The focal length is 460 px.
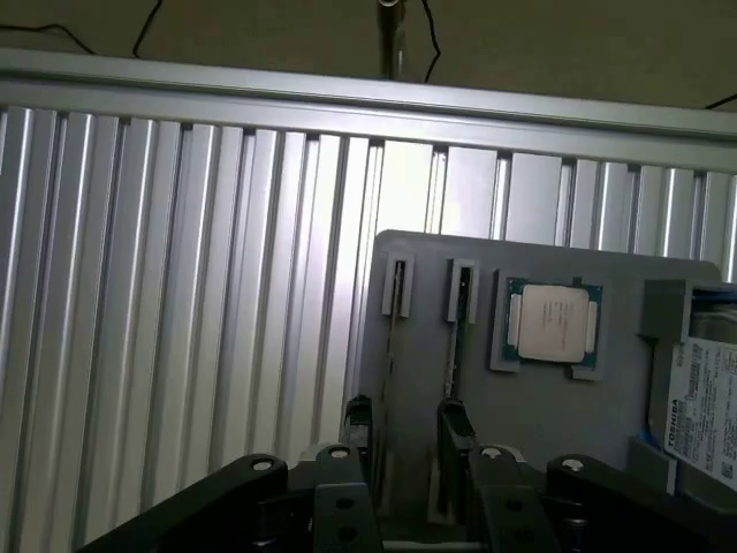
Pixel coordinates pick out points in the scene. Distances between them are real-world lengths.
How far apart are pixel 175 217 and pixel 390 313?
15.2cm

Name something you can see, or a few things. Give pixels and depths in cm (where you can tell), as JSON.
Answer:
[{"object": "flat grey plastic tray", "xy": [553, 449]}, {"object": "ribbed aluminium table", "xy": [174, 288], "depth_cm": 28.3}, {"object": "square silver processor chip", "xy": [553, 323], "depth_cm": 25.2}, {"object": "silver hard drive", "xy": [705, 403], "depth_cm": 21.2}]

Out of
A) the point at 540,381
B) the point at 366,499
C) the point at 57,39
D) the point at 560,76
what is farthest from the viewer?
the point at 57,39

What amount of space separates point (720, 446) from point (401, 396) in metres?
0.153

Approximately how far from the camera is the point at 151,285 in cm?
28.2

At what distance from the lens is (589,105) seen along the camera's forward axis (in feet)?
0.907

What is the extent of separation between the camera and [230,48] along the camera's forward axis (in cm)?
112.3

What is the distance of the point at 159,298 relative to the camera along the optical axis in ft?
0.927

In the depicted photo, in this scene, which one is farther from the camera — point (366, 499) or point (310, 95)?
point (310, 95)

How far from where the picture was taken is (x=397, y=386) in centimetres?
26.7

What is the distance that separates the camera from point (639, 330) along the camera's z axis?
26.3 centimetres

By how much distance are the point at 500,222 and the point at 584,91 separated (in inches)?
39.13

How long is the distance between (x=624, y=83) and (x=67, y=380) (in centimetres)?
124.9

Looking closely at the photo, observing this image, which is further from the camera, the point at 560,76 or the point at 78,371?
the point at 560,76

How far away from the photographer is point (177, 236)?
0.286 metres

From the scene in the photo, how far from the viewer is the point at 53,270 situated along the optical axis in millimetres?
285

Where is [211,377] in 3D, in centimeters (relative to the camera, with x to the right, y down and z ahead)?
(-9.7, 5.9, 28.0)

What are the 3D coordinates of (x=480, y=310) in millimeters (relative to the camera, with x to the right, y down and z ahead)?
(66, 17, 266)
